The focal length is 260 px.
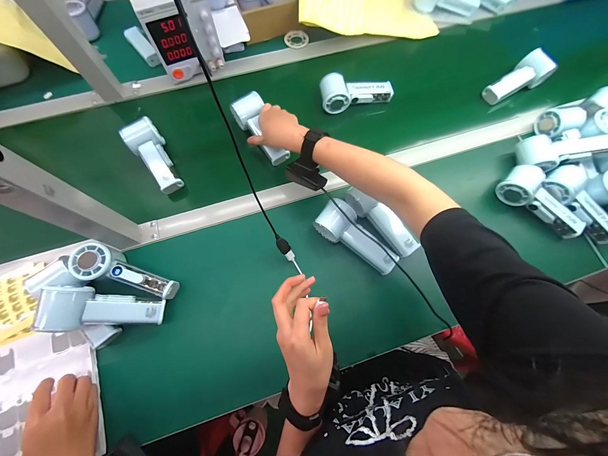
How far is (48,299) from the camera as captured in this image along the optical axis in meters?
0.355

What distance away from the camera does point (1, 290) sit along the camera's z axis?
16.98 inches

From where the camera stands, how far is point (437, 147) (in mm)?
776

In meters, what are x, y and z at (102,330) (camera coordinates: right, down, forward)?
(-0.303, 0.154, 0.395)

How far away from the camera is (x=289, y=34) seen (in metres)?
0.650

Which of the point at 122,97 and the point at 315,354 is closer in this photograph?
the point at 315,354

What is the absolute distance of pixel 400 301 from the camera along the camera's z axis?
45.6 centimetres

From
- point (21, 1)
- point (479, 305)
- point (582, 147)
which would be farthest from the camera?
point (582, 147)

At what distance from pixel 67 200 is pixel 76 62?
342mm

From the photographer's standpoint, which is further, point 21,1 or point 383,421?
point 21,1

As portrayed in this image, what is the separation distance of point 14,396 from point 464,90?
131.5 centimetres

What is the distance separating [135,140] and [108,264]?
0.783ft

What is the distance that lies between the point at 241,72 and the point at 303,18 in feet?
0.582

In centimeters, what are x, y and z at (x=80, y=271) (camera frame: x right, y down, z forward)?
(-33.7, 6.6, 39.6)

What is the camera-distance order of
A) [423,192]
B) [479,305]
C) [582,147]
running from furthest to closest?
[582,147]
[423,192]
[479,305]

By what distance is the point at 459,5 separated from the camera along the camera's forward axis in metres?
0.668

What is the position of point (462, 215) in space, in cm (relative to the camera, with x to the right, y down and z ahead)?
(18.3, -1.4, 30.4)

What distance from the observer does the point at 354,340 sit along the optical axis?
17.39 inches

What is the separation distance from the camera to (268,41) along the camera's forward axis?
0.660 m

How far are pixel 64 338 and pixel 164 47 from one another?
54.7cm

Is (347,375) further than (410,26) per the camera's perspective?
No

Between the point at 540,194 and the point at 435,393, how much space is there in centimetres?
42.6

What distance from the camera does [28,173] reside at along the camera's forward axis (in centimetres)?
27.8
